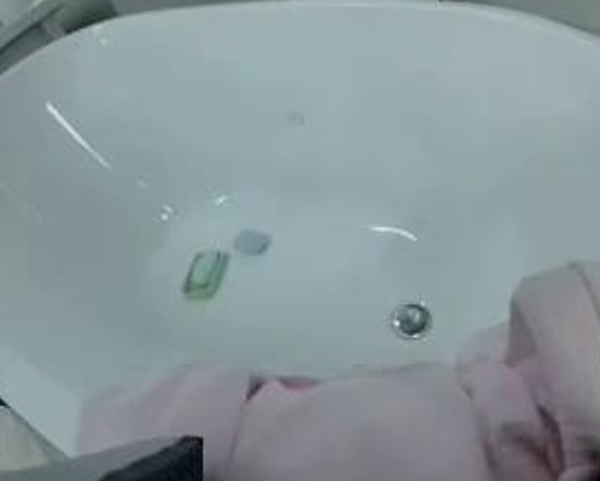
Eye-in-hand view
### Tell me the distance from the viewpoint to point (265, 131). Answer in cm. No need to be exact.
73 cm

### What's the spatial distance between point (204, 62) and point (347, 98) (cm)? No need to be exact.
35 cm

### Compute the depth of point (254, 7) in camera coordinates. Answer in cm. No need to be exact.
56 cm

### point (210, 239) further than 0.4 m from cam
Yes

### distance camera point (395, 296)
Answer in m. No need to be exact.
0.60 m

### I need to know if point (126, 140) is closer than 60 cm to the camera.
No

